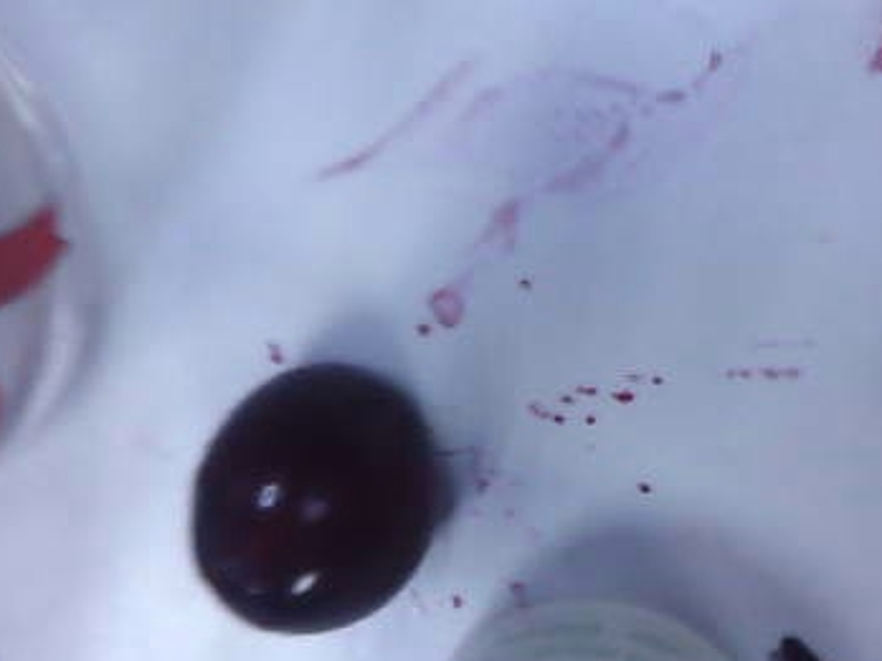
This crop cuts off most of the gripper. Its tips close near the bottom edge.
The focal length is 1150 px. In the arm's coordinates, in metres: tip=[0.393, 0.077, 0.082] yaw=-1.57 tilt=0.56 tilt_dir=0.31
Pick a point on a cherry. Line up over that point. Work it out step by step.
Cherry: pixel (318, 487)
Where the gripper would land: (493, 496)
Error right in the picture ≈ -0.015 m
Error up in the picture ≈ 0.005 m
Picture right, in the arm's axes = (cos(yaw), sin(yaw)) = (cos(-1.57), sin(-1.57)) = (0.001, -1.000)
Picture up, in the arm's axes = (-sin(yaw), cos(yaw)) = (1.000, 0.001)
Move = error right × picture right + error up × picture up = -0.015 × (0.001, -1.000) + 0.005 × (1.000, 0.001) = (0.005, 0.015) m
New position = tip + move = (0.393, 0.077) + (0.005, 0.015) = (0.398, 0.092) m
Length of the move = √(0.005² + 0.015²) = 0.016 m
Lined up to begin with (within 0.02 m)? 0.016 < 0.02, so yes
